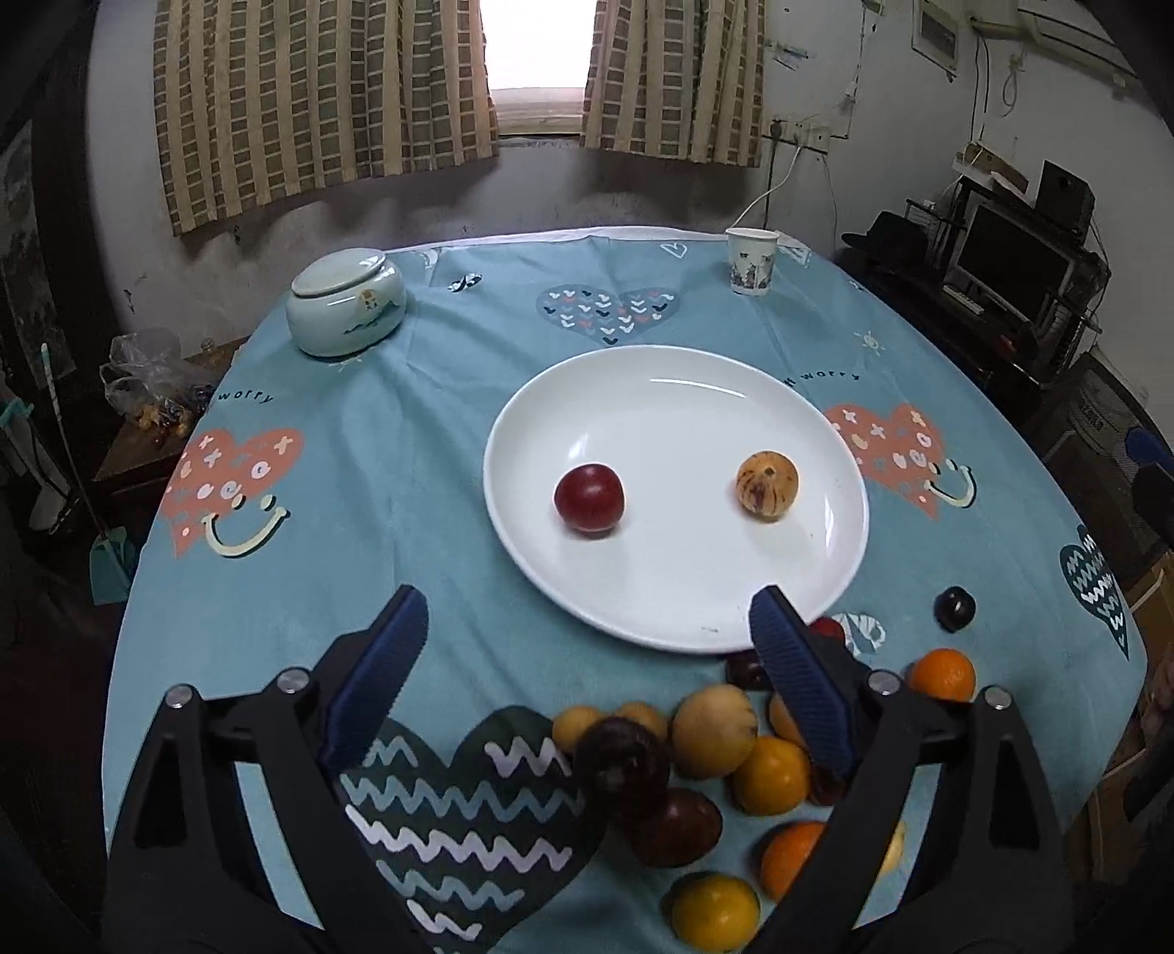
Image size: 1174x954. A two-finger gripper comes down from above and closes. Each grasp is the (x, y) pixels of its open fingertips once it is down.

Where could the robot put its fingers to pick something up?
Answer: [[718, 477], [800, 520]]

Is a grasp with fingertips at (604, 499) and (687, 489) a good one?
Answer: No

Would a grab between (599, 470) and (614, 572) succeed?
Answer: Yes

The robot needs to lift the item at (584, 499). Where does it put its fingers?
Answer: [[538, 513], [640, 522]]

